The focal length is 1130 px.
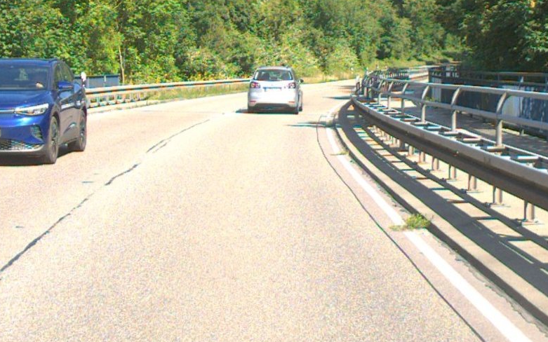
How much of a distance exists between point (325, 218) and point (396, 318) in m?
4.52

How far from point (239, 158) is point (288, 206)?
5.99 metres

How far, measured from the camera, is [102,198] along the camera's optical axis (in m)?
12.7

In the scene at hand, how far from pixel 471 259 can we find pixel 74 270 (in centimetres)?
313

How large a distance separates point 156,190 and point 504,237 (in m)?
5.14

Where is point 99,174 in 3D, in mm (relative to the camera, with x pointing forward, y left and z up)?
(15384, 2361, -45)

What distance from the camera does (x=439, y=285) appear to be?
26.8ft

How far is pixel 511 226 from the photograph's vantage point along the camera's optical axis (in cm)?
1045

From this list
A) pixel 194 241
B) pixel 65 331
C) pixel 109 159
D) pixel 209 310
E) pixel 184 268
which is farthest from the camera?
pixel 109 159

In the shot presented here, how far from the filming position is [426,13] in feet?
91.2

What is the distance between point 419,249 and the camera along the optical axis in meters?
9.66

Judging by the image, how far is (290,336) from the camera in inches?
260

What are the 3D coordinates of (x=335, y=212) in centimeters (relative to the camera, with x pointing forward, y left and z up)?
(1197, -65, -41)

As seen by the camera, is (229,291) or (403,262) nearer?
(229,291)

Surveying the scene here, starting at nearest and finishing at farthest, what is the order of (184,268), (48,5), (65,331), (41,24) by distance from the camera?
(65,331) < (184,268) < (41,24) < (48,5)

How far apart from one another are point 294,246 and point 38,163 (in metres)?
8.09

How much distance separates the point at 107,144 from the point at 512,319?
14.8 meters

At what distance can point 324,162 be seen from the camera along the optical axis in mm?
17964

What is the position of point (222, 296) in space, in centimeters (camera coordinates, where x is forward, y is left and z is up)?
(763, 35, -79)

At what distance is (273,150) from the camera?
2019cm

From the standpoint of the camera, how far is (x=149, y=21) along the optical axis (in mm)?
58841

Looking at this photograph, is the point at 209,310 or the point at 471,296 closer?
the point at 209,310

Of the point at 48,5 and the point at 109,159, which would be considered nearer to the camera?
the point at 109,159
